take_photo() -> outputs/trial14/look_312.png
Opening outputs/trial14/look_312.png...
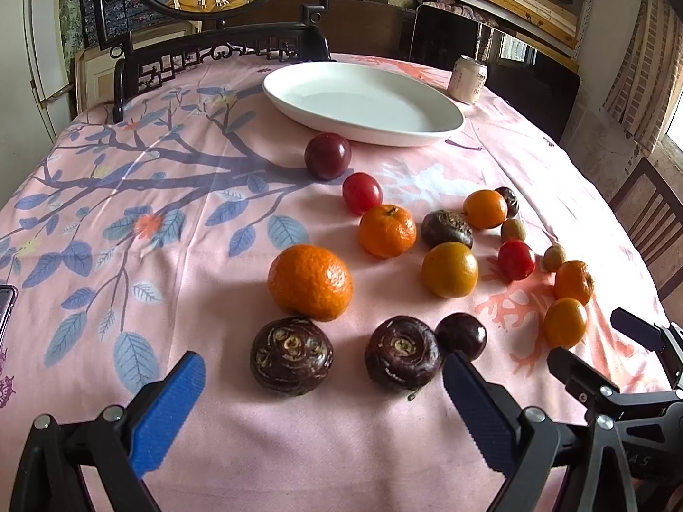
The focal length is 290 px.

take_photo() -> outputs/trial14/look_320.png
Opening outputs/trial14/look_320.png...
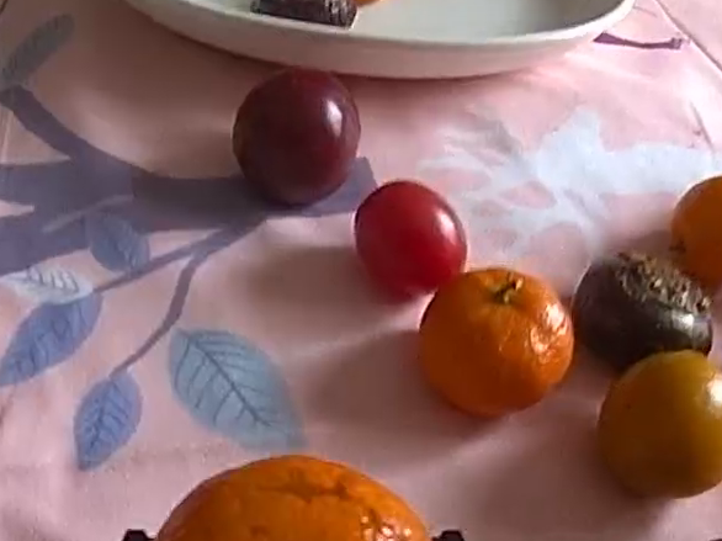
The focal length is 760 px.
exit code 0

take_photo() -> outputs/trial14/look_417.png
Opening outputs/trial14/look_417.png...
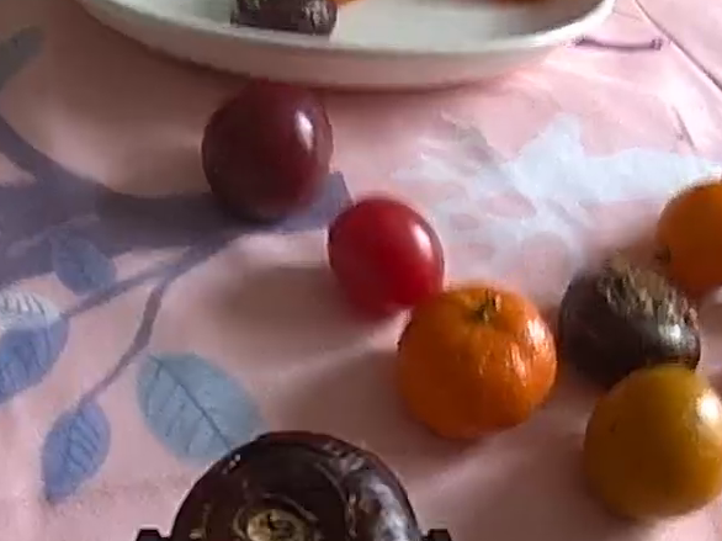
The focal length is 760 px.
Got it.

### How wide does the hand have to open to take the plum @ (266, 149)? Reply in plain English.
About 1.5 inches.

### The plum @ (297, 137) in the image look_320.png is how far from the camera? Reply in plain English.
About 8.4 inches from the camera.

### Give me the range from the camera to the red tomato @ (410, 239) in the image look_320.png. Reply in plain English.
7.8 inches.

